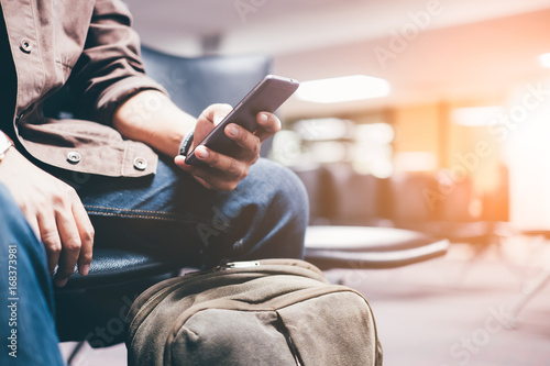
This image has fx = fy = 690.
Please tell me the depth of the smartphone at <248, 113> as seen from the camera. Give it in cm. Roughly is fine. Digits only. 79
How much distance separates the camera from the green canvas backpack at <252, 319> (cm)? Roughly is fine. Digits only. 74
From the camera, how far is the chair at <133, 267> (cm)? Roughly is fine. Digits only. 79
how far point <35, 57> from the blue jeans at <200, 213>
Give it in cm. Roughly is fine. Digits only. 26
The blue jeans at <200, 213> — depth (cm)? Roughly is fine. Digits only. 84
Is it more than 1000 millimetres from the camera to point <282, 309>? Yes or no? no
